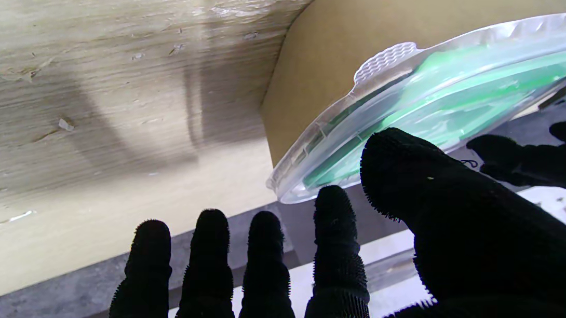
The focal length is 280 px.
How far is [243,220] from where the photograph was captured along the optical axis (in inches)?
16.08

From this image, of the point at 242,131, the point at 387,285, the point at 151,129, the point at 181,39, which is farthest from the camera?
the point at 387,285

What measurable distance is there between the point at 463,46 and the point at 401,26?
0.020 metres

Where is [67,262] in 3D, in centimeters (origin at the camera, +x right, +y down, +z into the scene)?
(-24.8, 12.0, 31.4)

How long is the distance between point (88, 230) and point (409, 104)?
269 millimetres

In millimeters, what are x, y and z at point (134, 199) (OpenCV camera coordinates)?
(-116, 32, 217)

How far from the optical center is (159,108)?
12.8 centimetres

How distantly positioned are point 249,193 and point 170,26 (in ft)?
0.825

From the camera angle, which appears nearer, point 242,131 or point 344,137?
point 344,137

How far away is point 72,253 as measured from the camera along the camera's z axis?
28.7 centimetres

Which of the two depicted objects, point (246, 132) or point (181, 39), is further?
point (246, 132)

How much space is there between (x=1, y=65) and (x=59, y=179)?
88 mm

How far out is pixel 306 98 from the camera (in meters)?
0.108

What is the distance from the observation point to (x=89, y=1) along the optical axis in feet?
0.245

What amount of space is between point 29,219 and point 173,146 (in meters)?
0.113

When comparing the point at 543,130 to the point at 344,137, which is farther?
the point at 543,130

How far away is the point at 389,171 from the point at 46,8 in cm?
10.3

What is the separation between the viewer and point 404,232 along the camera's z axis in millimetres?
422

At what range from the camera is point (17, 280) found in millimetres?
301

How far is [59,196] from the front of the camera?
167 millimetres

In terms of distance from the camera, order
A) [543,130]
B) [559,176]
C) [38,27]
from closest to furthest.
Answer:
[38,27] < [559,176] < [543,130]

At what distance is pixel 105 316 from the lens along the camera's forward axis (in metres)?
0.337

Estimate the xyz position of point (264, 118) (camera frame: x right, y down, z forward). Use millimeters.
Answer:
(-11, -23, 158)
